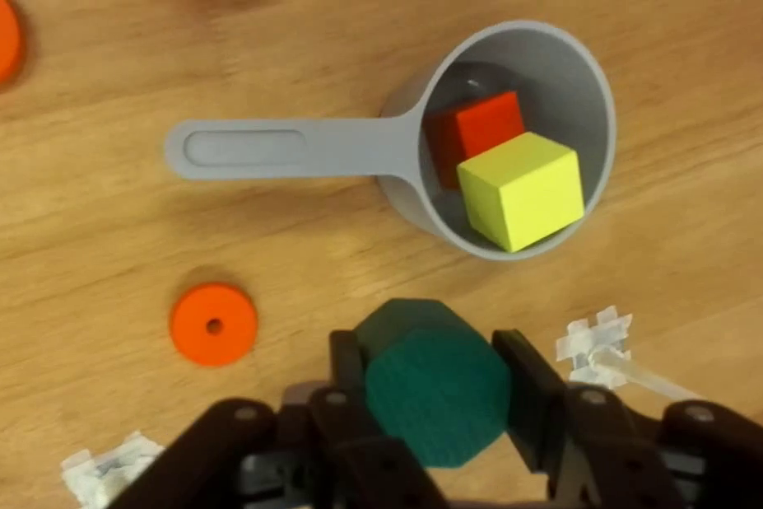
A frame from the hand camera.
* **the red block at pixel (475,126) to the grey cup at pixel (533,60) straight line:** 0.033 meters
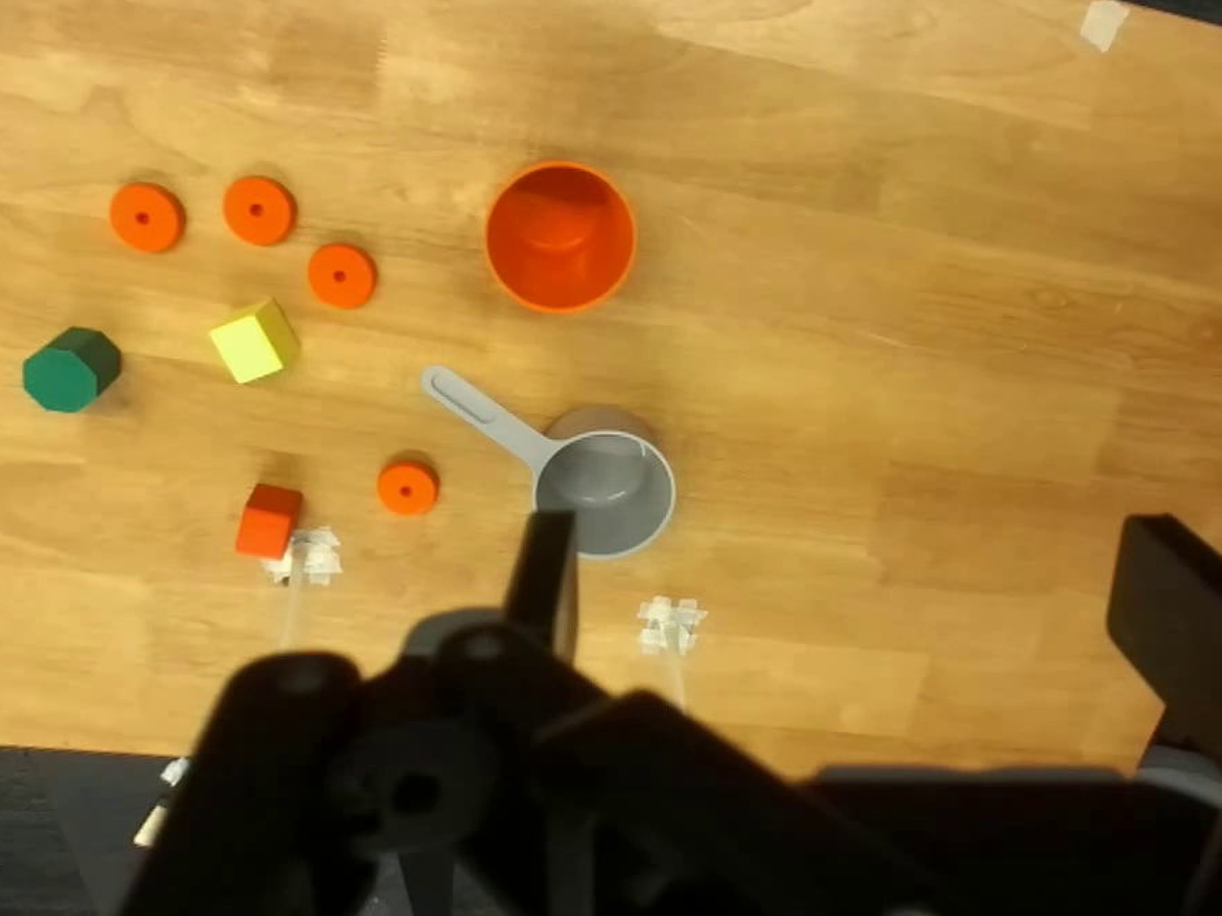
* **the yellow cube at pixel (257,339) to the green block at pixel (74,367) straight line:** 0.095 meters
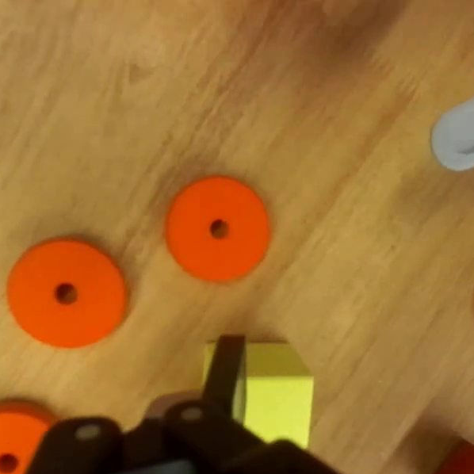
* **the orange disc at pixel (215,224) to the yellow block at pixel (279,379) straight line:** 0.059 meters
